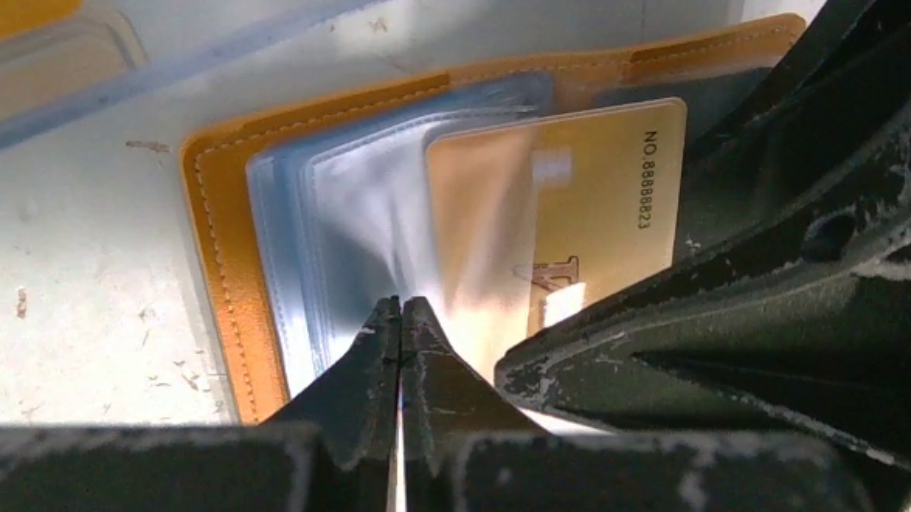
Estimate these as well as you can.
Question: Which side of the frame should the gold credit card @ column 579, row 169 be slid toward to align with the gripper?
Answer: left

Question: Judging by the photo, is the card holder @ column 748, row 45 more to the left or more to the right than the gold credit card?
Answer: right

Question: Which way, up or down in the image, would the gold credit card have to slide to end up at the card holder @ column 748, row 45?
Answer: up

